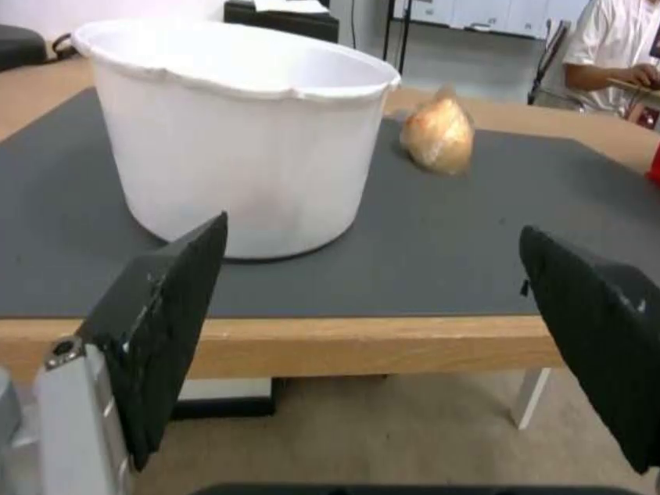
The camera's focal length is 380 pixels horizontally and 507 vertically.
Is the spot at (x=42, y=235) further away from the camera than the dark grey mat at (x=453, y=245)? Yes or no? Answer: No.
Okay, the spot at (x=340, y=261) versus the table at (x=359, y=342): which one's closer to the camera? Answer: The table at (x=359, y=342).
Who's closer to the camera, the spot at (x=82, y=350) or the spot at (x=239, y=44)? Answer: The spot at (x=82, y=350).
From where this photo was taken, how far away is the spot at (x=353, y=131)? I need it in mm. Answer: 260 mm.
Give me the depth of the spot at (x=39, y=310). I need it in mm. Answer: 219 mm.
